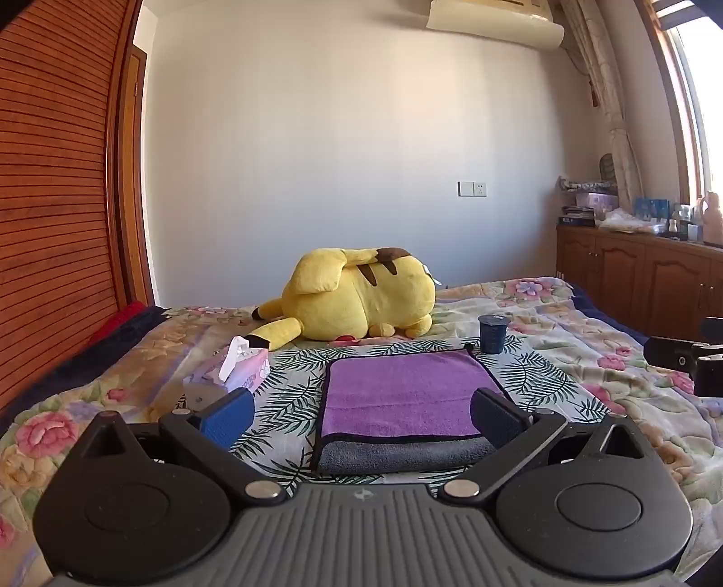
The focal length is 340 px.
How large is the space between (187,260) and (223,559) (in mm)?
2034

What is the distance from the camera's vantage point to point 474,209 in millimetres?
1781

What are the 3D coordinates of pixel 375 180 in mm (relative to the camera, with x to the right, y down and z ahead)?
(54, -711, 1715)

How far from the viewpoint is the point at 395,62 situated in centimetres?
151.7

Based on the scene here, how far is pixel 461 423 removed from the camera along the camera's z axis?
0.424 m

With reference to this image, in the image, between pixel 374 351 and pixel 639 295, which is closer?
pixel 374 351

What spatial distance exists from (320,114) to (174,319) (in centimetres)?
134.3

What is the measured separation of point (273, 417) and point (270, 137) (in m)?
1.636

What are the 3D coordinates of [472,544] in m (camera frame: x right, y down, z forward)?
(0.018, 0.039, 0.045)

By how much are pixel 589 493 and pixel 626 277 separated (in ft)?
5.593

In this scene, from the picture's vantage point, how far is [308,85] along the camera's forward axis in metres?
1.532

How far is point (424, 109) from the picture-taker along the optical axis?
161.1 centimetres

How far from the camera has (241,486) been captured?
60mm

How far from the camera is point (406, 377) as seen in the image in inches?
22.31

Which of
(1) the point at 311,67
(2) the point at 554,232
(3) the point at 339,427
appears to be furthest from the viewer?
(2) the point at 554,232

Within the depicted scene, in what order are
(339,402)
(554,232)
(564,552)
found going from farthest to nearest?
(554,232) → (339,402) → (564,552)

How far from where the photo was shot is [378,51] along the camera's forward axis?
1.490 m

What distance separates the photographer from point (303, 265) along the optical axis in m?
0.779

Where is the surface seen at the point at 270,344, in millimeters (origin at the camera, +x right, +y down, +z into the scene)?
(-205, 68, 714)

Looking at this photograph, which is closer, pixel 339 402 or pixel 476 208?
pixel 339 402

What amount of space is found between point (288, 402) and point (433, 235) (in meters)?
1.511

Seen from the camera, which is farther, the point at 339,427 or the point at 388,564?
the point at 339,427

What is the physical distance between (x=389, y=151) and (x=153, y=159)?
55.08 inches
